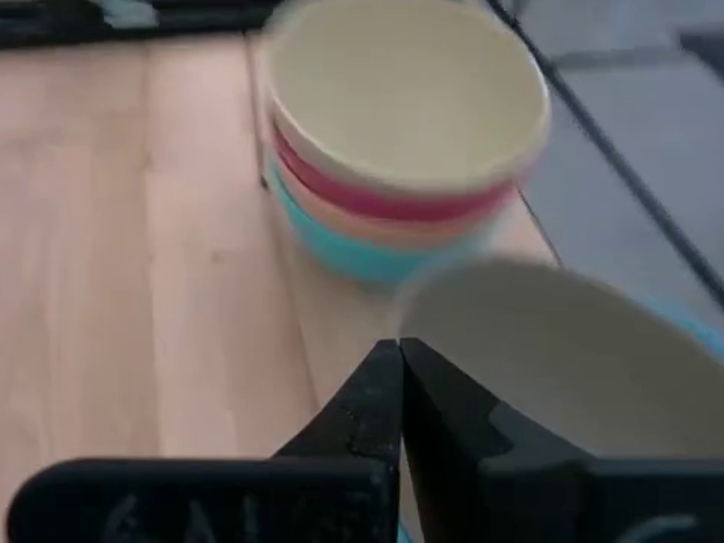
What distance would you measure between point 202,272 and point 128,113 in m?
0.209

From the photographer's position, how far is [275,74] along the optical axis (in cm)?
24.1

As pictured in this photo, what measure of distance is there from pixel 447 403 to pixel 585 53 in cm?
250.5

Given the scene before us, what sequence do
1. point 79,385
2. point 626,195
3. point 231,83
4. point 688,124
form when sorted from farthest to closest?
point 688,124, point 626,195, point 231,83, point 79,385

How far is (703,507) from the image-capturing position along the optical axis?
3.6 cm

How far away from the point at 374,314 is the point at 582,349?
13.8cm

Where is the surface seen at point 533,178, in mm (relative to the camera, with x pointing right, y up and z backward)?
(581, 315, -1680)

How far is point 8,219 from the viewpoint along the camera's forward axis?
386mm

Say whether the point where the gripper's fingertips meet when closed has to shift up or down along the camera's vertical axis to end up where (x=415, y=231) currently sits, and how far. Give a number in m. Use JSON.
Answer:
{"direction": "up", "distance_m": 0.039}

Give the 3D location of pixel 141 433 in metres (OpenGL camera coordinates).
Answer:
(-0.141, -0.103, -0.304)

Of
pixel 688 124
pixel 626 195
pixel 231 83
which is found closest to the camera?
pixel 231 83

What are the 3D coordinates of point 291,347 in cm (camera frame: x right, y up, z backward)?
(-5.0, -5.5, -34.8)

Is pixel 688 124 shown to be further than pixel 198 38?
Yes

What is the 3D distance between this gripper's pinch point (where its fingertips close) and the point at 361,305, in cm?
21.5

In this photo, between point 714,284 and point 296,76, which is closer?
point 296,76

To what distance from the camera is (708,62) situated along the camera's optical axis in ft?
7.249

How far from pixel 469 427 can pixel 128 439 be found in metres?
0.298

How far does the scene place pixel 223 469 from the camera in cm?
3.4

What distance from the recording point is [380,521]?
3.6 cm

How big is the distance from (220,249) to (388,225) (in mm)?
196

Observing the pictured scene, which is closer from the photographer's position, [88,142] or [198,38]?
[88,142]

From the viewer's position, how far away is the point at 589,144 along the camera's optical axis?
1.812 m

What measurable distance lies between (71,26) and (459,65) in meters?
0.447

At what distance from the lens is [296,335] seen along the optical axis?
35.4 centimetres

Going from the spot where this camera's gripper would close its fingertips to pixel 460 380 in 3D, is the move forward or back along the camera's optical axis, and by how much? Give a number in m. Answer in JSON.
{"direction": "back", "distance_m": 0.027}

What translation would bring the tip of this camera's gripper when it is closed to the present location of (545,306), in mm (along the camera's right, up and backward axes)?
(72, 4, -105)

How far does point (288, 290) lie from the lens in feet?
1.231
